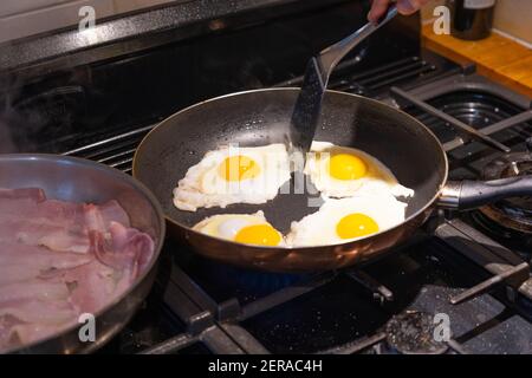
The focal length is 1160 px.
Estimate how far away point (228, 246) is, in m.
0.929
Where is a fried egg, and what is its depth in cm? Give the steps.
Pixel: (346, 220)
Edges: (286, 236), (406, 204)
Span in pixels = √((406 - 286)² + (236 - 204)²) = 124 px
Real span ≈ 11.2 cm
Distance from the camera = focal length · real span / span in pixels = 1160 · 11.2 / 124 = 104.8 cm
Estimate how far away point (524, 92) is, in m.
1.253
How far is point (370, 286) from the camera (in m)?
0.970
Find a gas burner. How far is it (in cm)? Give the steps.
Pixel: (413, 334)
Edges: (387, 325), (447, 346)
Span in pixels = √((447 - 387)² + (346 - 325)²) = 64 px
Real span ≈ 5.0 cm
Distance from the camera = focal length · real span / span in pixels = 1160 · 5.0 / 64 = 90.6 cm
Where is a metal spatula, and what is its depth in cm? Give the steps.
Pixel: (320, 83)
Edges: (290, 149), (391, 5)
Span in pixels = √((391 - 290)² + (149 - 5)²) = 176 px
Real span ≈ 16.8 cm
Distance from the camera = focal length · real span / span in pixels = 1160 · 16.8 / 176 = 110.7 cm
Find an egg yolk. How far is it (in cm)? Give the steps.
Pixel: (258, 235)
Edges: (237, 234), (280, 236)
Span in pixels = √((280 - 237)² + (236 - 234)²) = 43 px
Real span ≈ 3.9 cm
Distance from the camera = focal length · real span / span in pixels = 1160 · 3.9 / 43 = 105.2 cm
